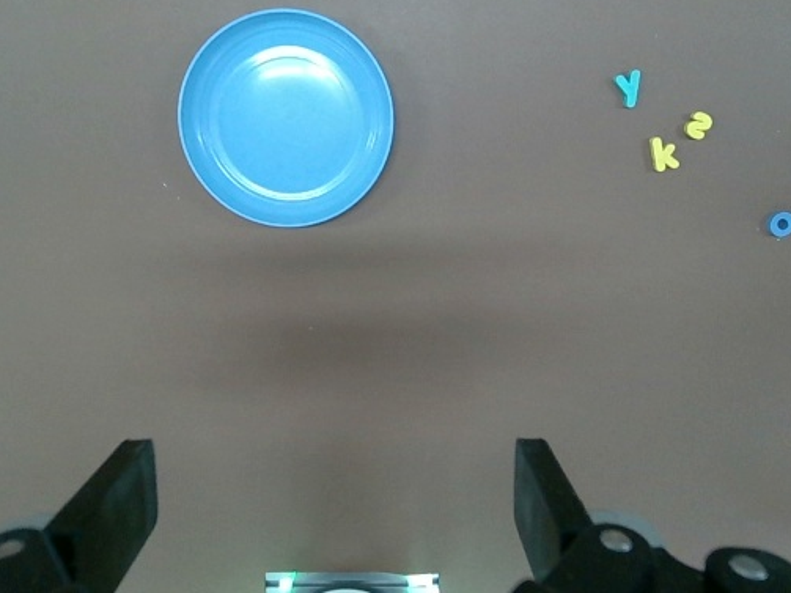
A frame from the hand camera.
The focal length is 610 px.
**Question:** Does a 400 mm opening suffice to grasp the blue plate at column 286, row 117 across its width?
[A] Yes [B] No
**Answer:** A

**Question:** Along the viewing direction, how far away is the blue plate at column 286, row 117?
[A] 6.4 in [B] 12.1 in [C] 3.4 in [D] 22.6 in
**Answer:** D

